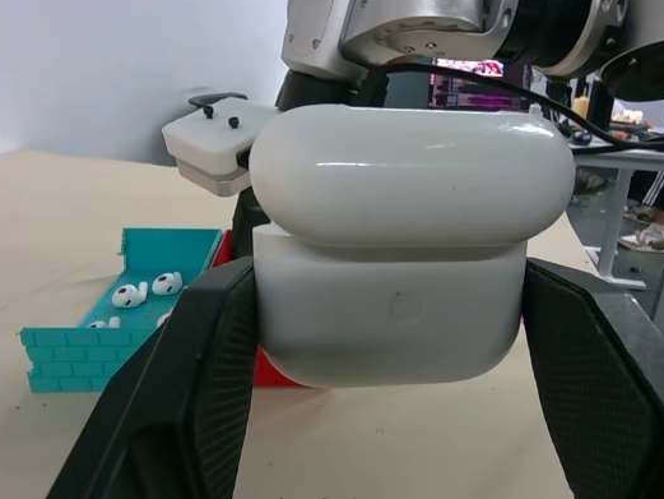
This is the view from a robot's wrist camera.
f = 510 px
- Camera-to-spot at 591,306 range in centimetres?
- Roughly 7.2 cm.
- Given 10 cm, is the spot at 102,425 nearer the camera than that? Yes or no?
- Yes.
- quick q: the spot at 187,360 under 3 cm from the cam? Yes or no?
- No.
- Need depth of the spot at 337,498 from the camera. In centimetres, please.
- Roughly 20.2 cm.
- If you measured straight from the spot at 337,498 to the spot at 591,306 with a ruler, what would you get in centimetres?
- Roughly 16.3 cm.
